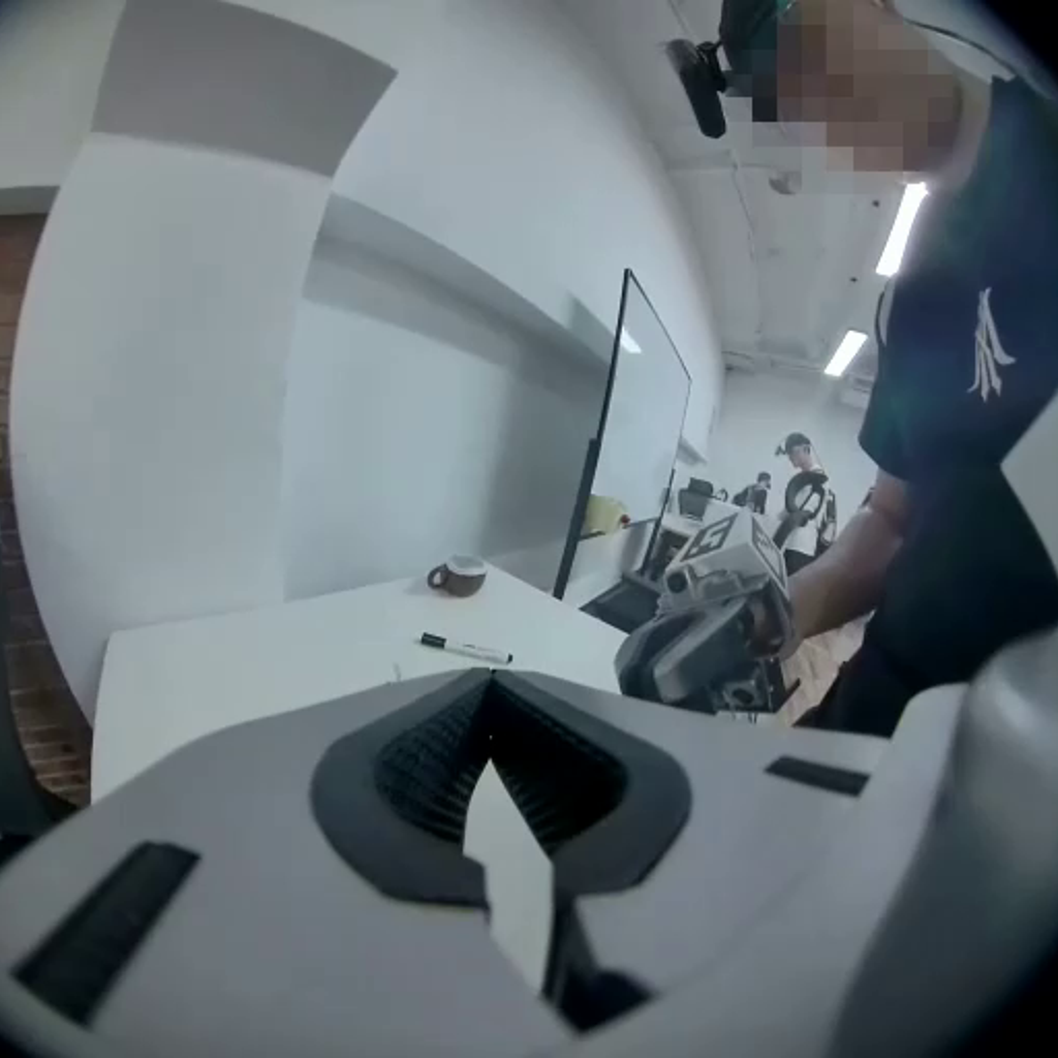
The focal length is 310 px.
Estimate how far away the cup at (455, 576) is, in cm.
63.1
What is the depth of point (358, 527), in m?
0.759
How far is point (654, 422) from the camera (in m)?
1.265
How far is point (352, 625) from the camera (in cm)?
48.3
